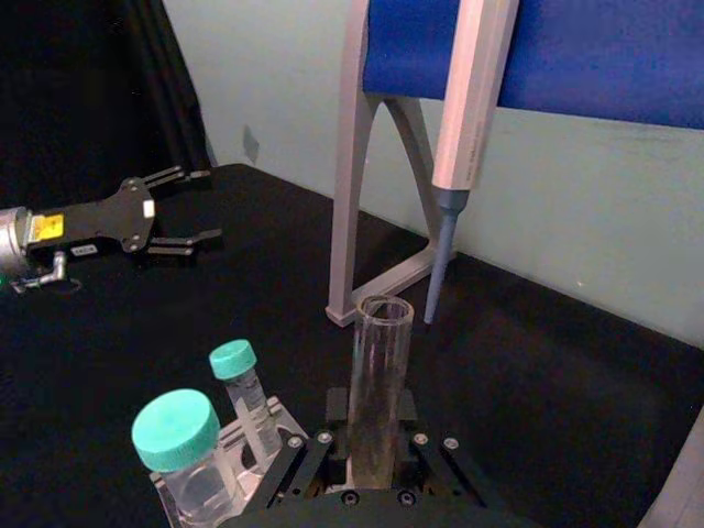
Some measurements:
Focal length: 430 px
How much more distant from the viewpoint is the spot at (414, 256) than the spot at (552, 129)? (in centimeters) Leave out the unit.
11.8

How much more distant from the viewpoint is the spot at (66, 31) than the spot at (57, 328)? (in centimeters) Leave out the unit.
30.3

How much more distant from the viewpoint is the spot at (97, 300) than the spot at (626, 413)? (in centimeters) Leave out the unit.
20.9

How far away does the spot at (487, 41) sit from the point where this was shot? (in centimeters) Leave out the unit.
21.4

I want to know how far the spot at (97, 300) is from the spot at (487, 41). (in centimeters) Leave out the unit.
49.1

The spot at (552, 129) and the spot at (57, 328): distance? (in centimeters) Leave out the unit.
52.9

